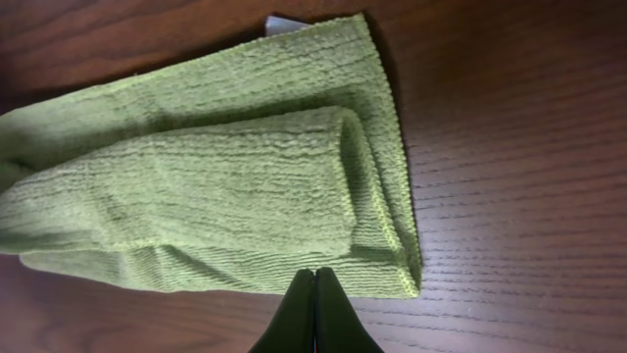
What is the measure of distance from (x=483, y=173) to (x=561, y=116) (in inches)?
1.20

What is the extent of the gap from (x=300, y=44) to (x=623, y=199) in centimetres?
12.5

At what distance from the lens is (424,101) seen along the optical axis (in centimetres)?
12.0

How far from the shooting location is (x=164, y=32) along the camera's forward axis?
0.496ft

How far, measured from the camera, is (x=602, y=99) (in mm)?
100

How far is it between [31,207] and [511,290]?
26.4 centimetres

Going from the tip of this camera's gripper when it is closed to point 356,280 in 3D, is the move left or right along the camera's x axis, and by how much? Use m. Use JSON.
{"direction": "right", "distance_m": 0.022}

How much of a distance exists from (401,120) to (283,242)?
7.2 cm

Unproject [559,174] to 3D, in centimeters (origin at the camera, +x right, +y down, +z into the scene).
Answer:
(8.8, 0.0, 11.1)

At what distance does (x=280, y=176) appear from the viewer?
0.125 metres

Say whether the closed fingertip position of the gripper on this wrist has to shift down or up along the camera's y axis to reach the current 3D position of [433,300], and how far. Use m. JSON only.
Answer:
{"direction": "down", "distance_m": 0.024}

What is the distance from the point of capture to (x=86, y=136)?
19.0 cm

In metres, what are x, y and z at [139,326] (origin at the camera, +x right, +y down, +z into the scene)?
(-0.144, 0.127, 0.265)

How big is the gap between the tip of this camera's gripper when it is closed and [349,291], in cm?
6.6

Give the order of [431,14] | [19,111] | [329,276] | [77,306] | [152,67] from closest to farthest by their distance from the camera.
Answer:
1. [329,276]
2. [431,14]
3. [152,67]
4. [19,111]
5. [77,306]

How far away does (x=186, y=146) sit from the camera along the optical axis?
0.456 feet

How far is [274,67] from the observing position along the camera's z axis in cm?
12.7

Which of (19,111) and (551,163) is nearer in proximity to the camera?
(551,163)

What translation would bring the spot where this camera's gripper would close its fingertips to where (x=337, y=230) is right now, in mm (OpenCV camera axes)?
(11, -12, 33)

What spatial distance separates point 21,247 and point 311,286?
25.0 centimetres

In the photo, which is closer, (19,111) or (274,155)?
(274,155)

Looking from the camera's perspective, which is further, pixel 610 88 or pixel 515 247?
pixel 515 247

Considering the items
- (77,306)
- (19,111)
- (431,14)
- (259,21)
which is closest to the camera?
(431,14)

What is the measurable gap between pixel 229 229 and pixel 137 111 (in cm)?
8.1

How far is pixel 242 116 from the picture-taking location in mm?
145

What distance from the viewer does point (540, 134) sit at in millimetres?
109

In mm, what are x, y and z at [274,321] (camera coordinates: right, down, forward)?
(-7, 29, 64)
